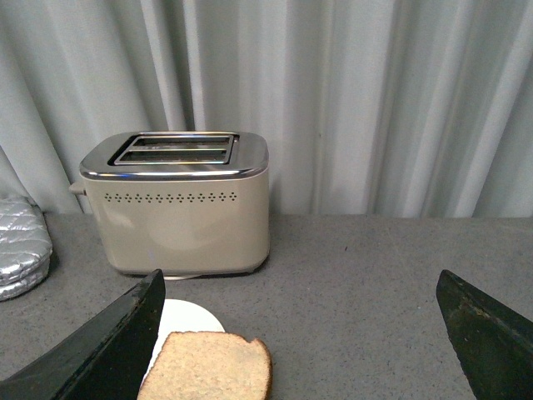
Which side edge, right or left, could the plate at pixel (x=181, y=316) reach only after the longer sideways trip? Right.
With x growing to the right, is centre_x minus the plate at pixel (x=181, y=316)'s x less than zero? No.
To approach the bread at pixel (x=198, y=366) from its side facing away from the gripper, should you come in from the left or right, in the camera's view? Left.
